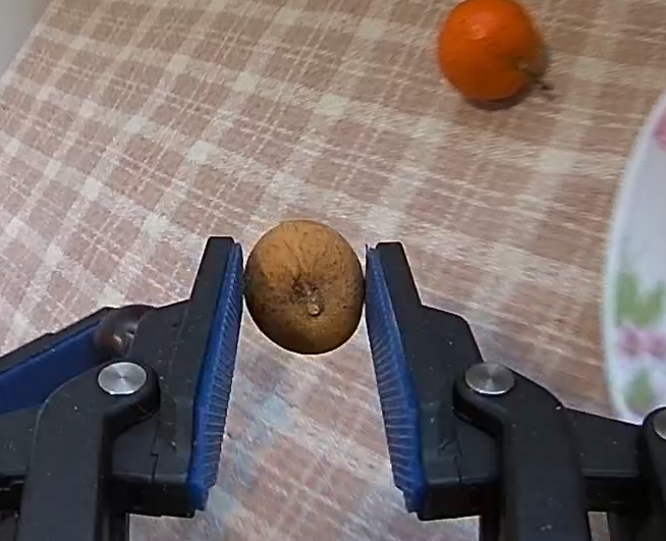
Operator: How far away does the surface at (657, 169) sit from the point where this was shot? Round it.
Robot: Approximately 16 cm
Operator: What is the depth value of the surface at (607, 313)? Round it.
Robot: Approximately 15 cm
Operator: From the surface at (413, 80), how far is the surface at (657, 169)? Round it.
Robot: Approximately 11 cm
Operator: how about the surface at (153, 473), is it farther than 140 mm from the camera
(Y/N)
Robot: N
